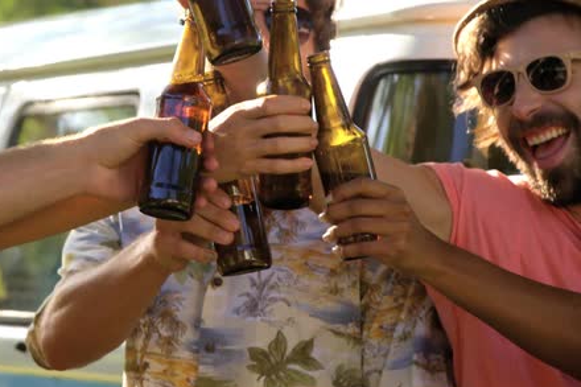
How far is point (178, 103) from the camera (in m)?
2.572
